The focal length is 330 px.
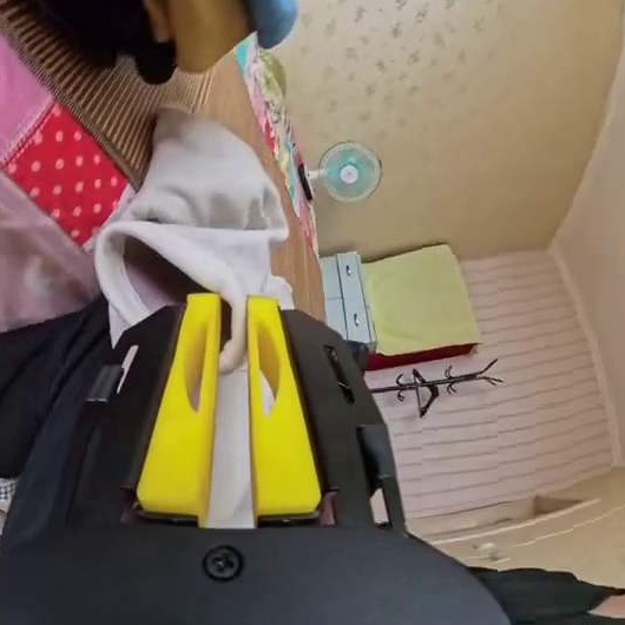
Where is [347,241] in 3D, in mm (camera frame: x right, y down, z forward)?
(329, -645, 3023)

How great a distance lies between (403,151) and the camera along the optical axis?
223.7 cm

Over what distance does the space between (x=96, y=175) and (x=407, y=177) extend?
255.6 cm

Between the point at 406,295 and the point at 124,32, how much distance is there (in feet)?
9.736

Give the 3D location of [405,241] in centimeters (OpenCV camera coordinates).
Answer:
(88.9, -66.0, 309.3)

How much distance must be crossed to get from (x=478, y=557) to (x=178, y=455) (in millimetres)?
1825

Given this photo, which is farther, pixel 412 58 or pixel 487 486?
pixel 487 486

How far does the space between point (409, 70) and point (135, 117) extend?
2.032 metres

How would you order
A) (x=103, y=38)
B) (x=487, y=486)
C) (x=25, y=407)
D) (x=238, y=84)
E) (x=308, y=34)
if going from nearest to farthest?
(x=103, y=38) → (x=25, y=407) → (x=238, y=84) → (x=308, y=34) → (x=487, y=486)

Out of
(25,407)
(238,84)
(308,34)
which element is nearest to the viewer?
(25,407)

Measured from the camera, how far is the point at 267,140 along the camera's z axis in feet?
3.962

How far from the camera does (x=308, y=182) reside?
6.732 ft

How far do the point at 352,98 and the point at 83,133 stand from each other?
205.1 cm

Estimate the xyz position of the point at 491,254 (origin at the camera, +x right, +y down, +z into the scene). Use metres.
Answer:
(1.946, -0.599, 3.353)

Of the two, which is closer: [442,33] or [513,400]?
[442,33]

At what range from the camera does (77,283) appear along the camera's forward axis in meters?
0.323

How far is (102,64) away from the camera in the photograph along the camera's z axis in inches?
10.14

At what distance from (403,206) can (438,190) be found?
32.0 cm

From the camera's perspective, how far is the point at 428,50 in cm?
157.8

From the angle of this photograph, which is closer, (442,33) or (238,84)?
(238,84)

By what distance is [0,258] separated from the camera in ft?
0.847

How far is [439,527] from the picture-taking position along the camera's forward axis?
2.411 metres

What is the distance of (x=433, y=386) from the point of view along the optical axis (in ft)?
9.277
